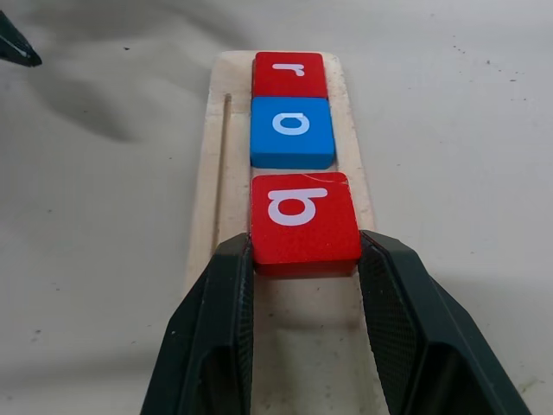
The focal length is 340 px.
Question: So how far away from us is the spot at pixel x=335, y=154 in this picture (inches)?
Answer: 5.4 in

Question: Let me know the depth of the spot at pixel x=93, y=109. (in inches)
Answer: 5.9 in

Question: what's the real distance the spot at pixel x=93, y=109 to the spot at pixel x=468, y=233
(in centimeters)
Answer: 16.1 cm

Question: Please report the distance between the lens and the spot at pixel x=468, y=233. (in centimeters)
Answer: 12.1 cm

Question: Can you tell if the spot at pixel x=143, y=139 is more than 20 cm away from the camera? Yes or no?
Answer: no

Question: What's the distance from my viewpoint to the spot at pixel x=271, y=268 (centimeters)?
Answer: 9.3 cm

